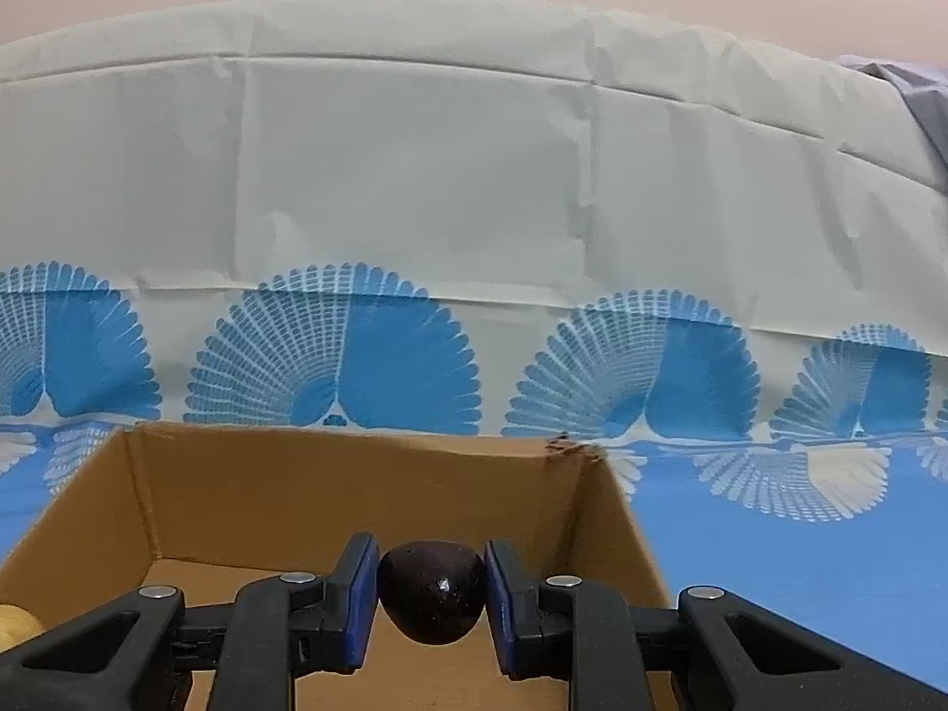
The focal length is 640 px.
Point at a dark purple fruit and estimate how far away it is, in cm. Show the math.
Pixel: (432, 592)
Opposite edges: (433, 540), (433, 645)
Size in the image = 645 - 540 = 105 px
Physical size ≈ 2.2 cm
Depth = focal length * physical size / size in the image = 640 * 2.2 / 105 = 13.4 cm
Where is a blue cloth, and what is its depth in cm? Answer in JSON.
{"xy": [869, 598], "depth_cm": 39.5}
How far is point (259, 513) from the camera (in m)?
0.378
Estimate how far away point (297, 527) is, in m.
0.382
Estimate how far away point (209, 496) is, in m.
0.374
